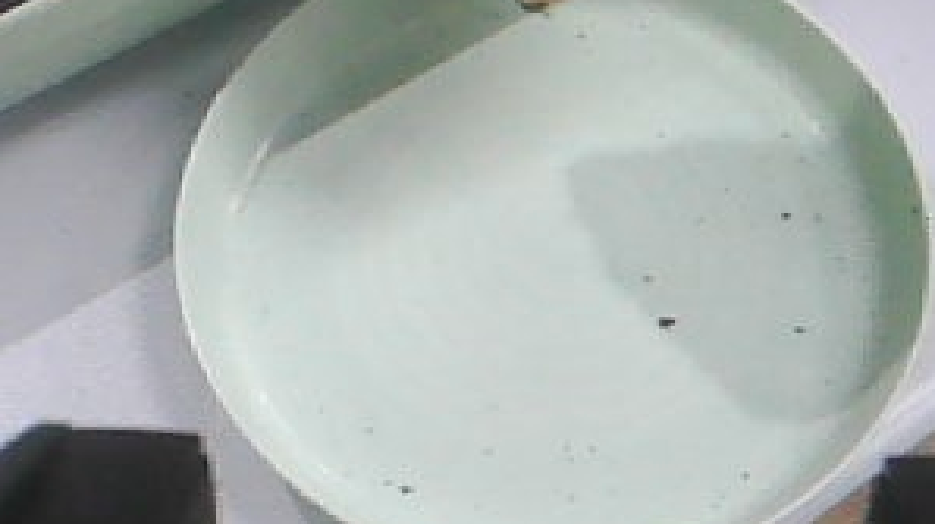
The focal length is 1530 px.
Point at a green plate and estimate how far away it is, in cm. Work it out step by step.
Position in the image: (553, 293)
Opposite edges: (176, 249), (925, 271)
Size in pixels = √((925 - 176)² + (271 - 249)²) = 749 px
Physical size ≈ 18.3 cm
Distance = focal length × physical size / size in pixels = 1530 × 18.3 / 749 = 37.4 cm
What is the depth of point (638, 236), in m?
0.394
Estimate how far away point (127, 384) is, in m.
0.374
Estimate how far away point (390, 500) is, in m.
0.354
